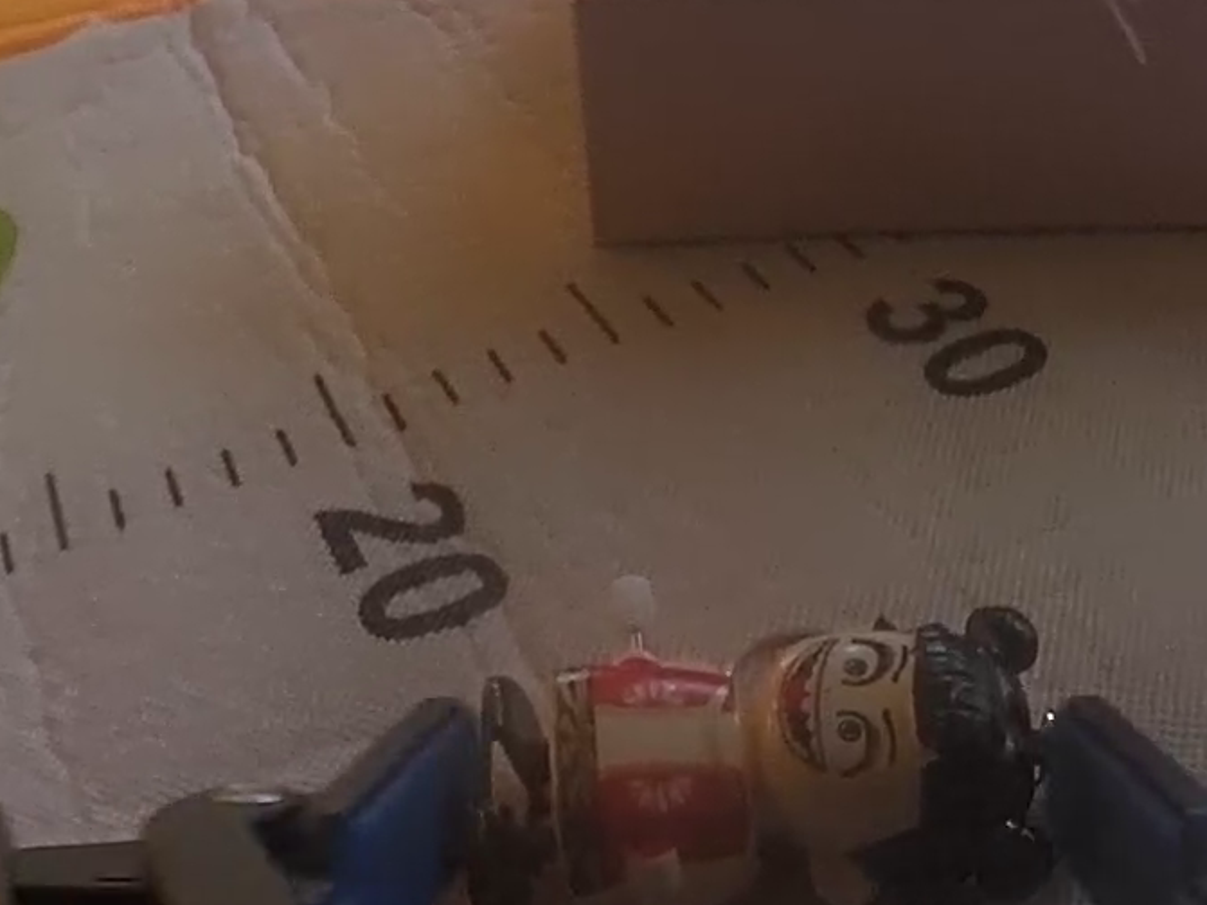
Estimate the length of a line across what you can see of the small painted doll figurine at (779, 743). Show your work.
Real size ≈ 5.2 cm
Edge pixels: (511, 764), (1029, 724)
Size in pixels = √((1029 - 511)² + (764 - 724)²) = 520 px
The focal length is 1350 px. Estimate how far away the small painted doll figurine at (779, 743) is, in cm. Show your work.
Depth = focal length · real size / size in pixels = 1350 · 5.2 / 520 = 13.5 cm
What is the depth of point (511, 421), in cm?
21.5
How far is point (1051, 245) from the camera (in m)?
0.251
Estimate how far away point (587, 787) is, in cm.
12.7
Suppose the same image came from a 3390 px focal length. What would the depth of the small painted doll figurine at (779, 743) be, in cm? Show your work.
Depth = focal length · real size / size in pixels = 3390 · 5.2 / 520 = 33.9 cm
